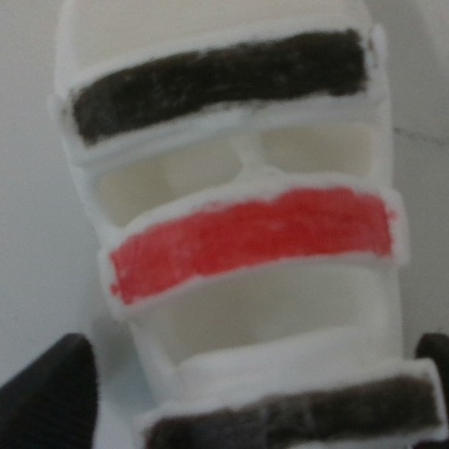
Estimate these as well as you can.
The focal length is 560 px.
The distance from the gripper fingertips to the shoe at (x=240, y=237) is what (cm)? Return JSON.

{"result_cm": 5.3}

